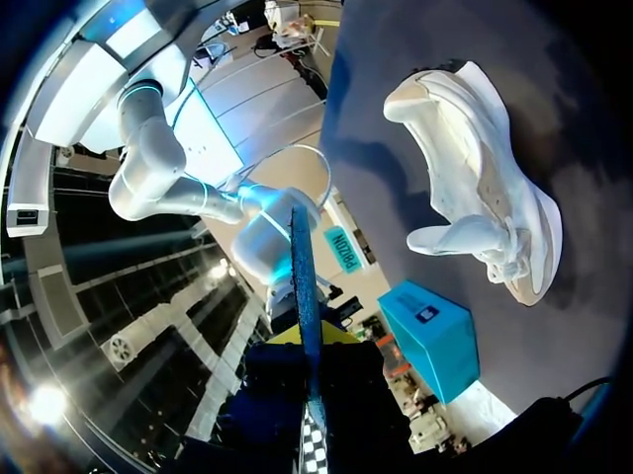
Q: Say the depth of pixel (226, 247). Answer in metres. A rough figure will do.
A: 2.1
Q: depth of pixel (357, 121)
Answer in metres. A rough figure will do.
A: 0.4
Q: Estimate the camera's range to pixel (205, 117). Answer in metres. A rough figure will do.
A: 1.4
Q: Give me the range from the camera to pixel (357, 235). Answer in metres. A rough figure will do.
A: 1.8
Q: distance from camera to pixel (281, 185) (metres)? A rough figure will do.
A: 2.1
Q: Estimate how far from the lens pixel (187, 310) is. Answer in metres. A rough figure will do.
A: 4.6
Q: How far is pixel (226, 247) located from the insole at (305, 287) (metres)? A rough figure will do.
A: 2.3
Q: depth from camera for pixel (331, 242)
Answer in metres. A rough figure will do.
A: 1.8
